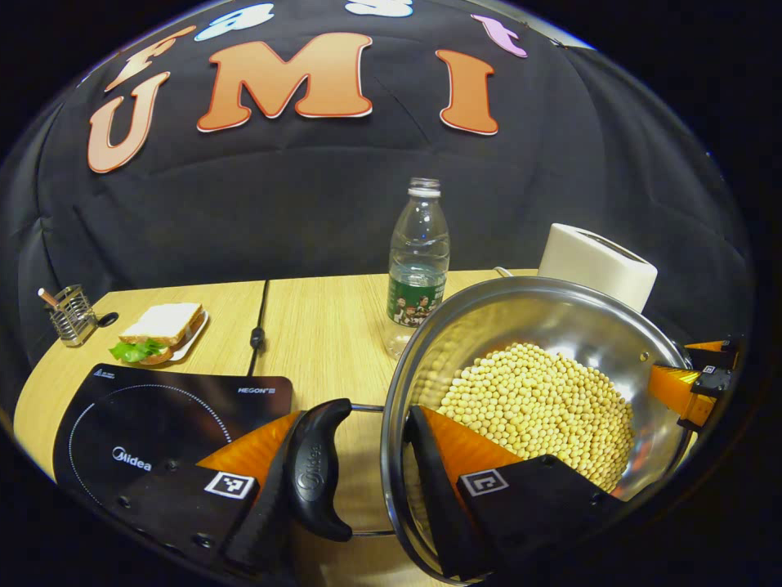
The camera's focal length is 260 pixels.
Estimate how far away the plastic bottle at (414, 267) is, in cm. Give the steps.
Real size ~ 5.9 cm
Edge pixels: (389, 266), (447, 270)
Size in pixels = sqrt((447 - 389)**2 + (270 - 266)**2) = 58 px
Depth = focal length * real size / size in pixels = 260 * 5.9 / 58 = 26.4 cm
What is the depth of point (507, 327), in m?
0.197
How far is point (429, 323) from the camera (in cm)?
15.2
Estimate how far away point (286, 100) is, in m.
0.372
